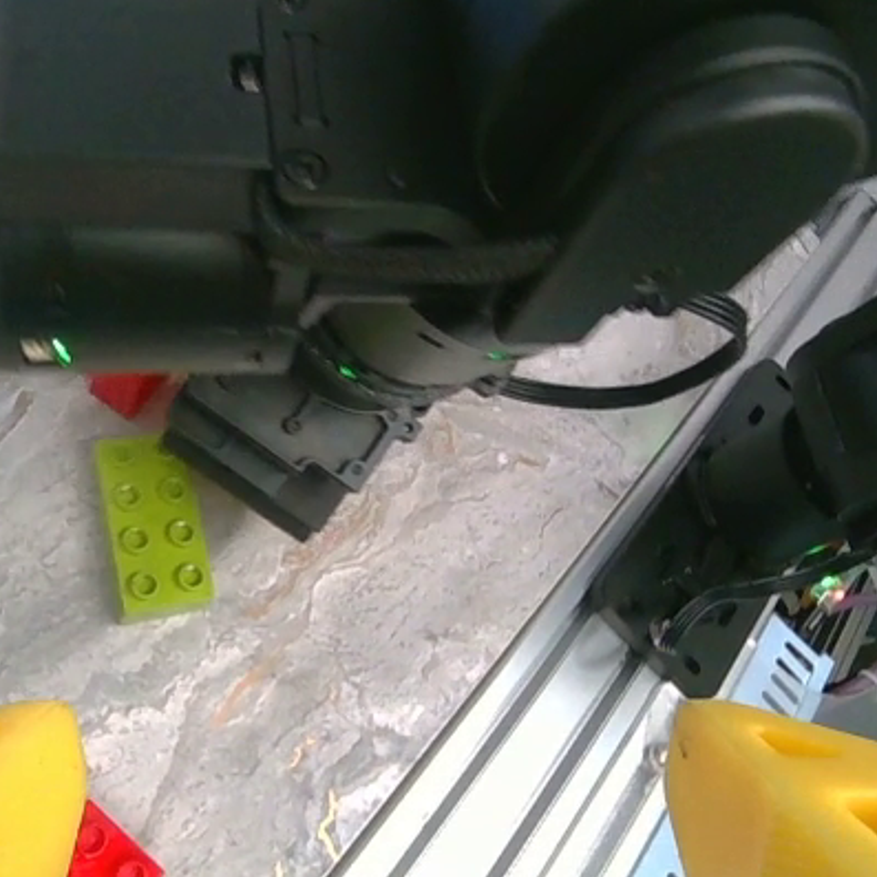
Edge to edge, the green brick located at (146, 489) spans 3.1 cm.
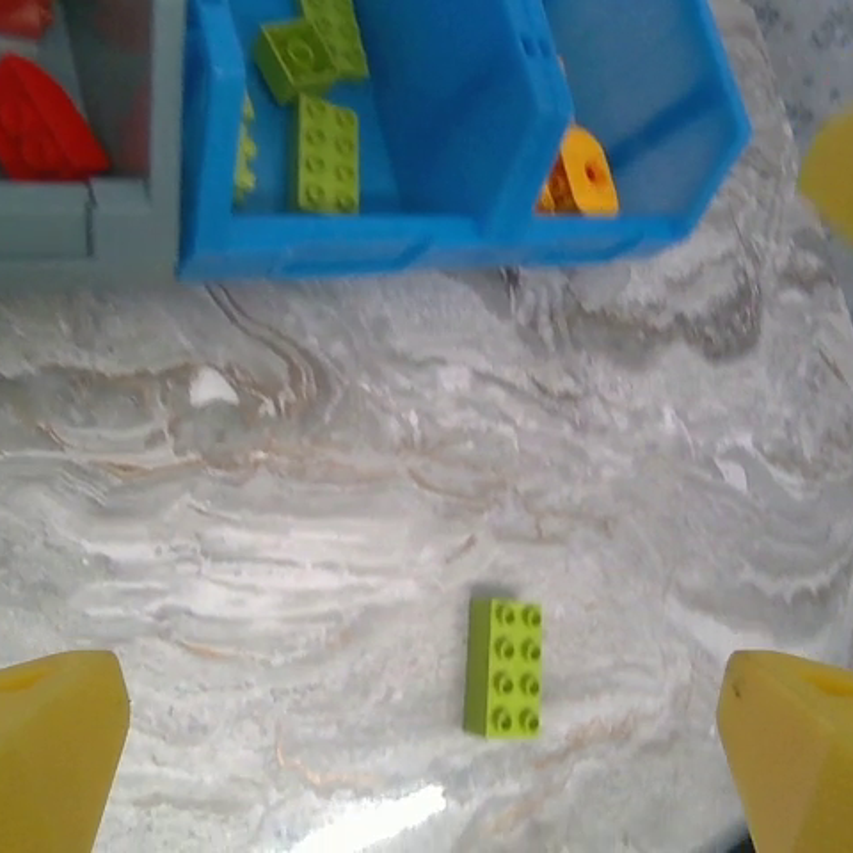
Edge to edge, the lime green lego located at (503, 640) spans 3.6 cm.
